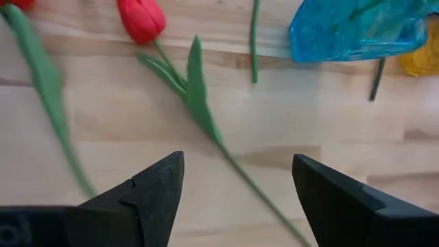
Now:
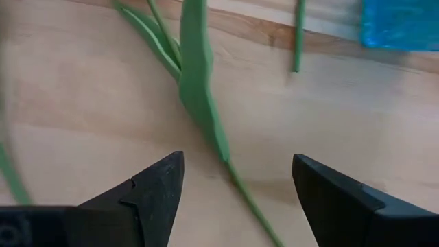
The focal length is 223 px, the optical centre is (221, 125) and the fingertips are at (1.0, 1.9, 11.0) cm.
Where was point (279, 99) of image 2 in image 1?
[248, 100]
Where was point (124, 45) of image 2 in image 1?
[146, 81]
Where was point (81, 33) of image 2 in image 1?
[115, 76]
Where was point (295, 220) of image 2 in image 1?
[277, 180]
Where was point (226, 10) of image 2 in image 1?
[208, 49]
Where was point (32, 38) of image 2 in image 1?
[83, 84]
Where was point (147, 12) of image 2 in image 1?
[158, 57]
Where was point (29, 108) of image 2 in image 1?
[87, 130]
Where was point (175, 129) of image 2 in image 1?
[183, 130]
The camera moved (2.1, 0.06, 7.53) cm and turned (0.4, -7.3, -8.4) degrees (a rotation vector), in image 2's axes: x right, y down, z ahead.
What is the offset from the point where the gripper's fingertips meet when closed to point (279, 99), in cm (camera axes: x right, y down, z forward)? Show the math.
In image 1: (248, 100)
Lens distortion: small
Corrected for the turn = (248, 100) rotated by (-0.4, 7.3, 8.4) degrees = (281, 107)
Shift in y = 107 − 99 = 8 px, too small to triangulate
Estimated depth ≈ 14.2 cm
Right of the camera = (x − centre x) × depth / focal length = (279 − 221) × 14.2 / 223 = 3.7 cm
Down from the camera = (y − centre y) × depth / focal length = (99 − 125) × 14.2 / 223 = -1.7 cm
From the fingertips = (right, down, depth) − fingertips = (3.7, -1.7, 14.2) − (1.0, 1.9, 11.0) = (2.7, -3.6, 3.2) cm
Is that point where the fingertips would close? no
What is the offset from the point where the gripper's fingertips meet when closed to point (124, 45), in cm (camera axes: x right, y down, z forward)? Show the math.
In image 1: (146, 81)
Lens distortion: small
Corrected for the turn = (146, 81) rotated by (-0.4, 7.3, 8.4) degrees = (183, 76)
Shift in x = 183 − 124 = 59 px
Pixels from centre = 183 − 221 = -38 px
Depth = (focal length × move right − pixels from centre × move ahead) / shift = (223 × 2.1 − (-38) × 7.53) / 59 = (468.3 − (-286.14)) / 59 = 754.44 / 59 = 12.8 cm
Right of the camera = (x − centre x) × depth / focal length = (124 − 221) × 12.8 / 223 = -5.6 cm
Down from the camera = (y − centre y) × depth / focal length = (45 − 125) × 12.8 / 223 = -4.6 cm
From the fingertips = (right, down, depth) − fingertips = (-5.6, -4.6, 12.8) − (1.0, 1.9, 11.0) = (-6.6, -6.5, 1.8) cm
Is that point where the fingertips would close? no
